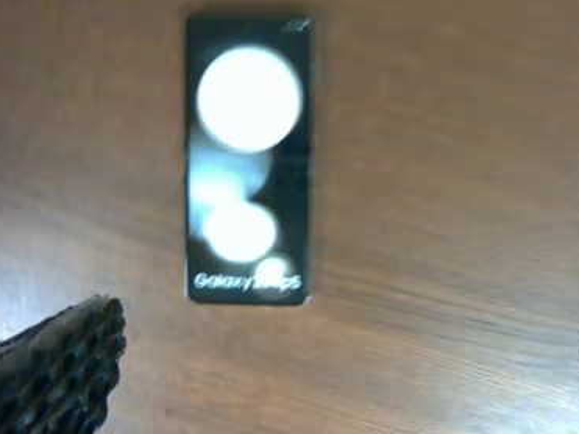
Let's figure out how wide the phone at (248, 46) is. Tell me briefly. Approximately 7.1 cm.
How long is the phone at (248, 46) in reality? Tell me briefly. Approximately 17.1 cm.
depth of the phone at (248, 46)
Tell me briefly. That's 28.7 cm.
